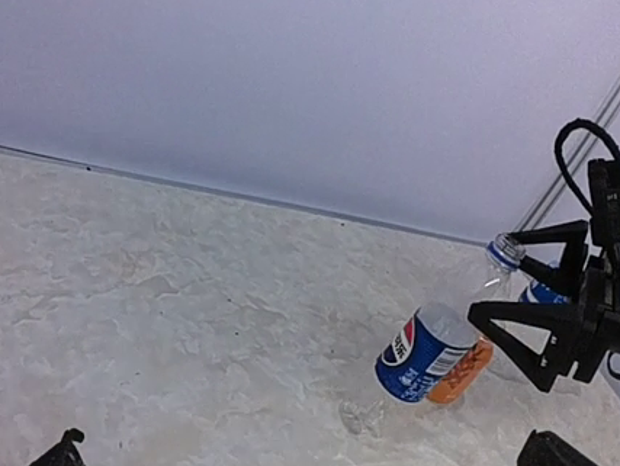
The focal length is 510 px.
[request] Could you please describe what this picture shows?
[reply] A black robotic gripper on the right holds a tilted clear plastic bottle with a blue Pepsi label over a pale, marbled surface, with an orange item and another blue-labelled item behind it and a plain pale wall in the background.
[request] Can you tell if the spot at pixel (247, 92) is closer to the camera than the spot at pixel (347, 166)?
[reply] yes
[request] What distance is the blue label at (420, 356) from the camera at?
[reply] 426 mm
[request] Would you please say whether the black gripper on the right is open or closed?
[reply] The gripper is partly closed, with its fingers around the top of a bottle.
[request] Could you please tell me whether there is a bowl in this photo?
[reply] No, there isn't a bowl.
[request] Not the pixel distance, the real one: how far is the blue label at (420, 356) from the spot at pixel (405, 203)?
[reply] 509 mm
